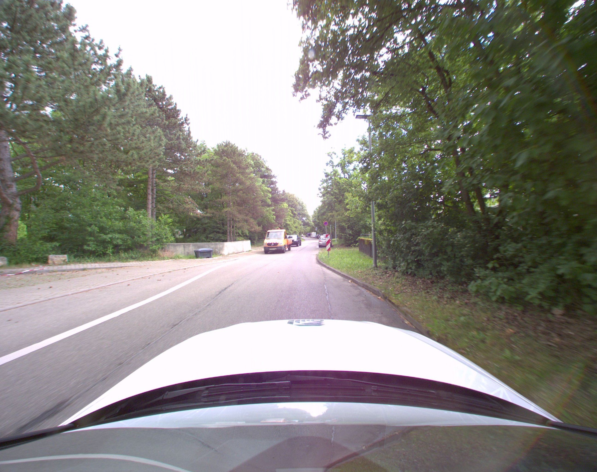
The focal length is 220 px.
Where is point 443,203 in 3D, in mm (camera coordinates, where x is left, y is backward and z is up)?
(-4312, -6850, 943)

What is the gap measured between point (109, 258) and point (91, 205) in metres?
3.63

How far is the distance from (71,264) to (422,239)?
54.2 feet

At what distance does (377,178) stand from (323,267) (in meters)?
4.89

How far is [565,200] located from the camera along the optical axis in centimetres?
222

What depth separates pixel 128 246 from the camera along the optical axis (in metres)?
14.3

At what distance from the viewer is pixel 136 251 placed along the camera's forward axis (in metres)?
14.6

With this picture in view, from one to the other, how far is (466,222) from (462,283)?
1558mm

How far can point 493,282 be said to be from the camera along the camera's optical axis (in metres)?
3.65

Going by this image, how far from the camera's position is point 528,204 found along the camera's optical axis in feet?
8.35

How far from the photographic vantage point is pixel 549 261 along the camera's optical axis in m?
3.14

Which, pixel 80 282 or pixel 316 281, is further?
pixel 80 282

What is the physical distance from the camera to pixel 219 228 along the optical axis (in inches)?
1121

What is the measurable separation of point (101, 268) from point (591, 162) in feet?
52.0

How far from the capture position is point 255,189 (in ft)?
81.5

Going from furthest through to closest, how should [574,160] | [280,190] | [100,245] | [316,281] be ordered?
[280,190] → [100,245] → [316,281] → [574,160]

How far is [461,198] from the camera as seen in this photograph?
546cm

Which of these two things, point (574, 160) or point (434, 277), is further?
point (434, 277)

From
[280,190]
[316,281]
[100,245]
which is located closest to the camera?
[316,281]

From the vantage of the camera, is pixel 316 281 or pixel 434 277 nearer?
pixel 434 277

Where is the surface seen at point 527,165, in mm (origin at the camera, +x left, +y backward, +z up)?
(-2375, -2366, 724)

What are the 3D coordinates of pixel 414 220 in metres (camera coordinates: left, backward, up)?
(-3.34, -6.69, 0.42)

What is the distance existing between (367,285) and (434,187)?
379cm
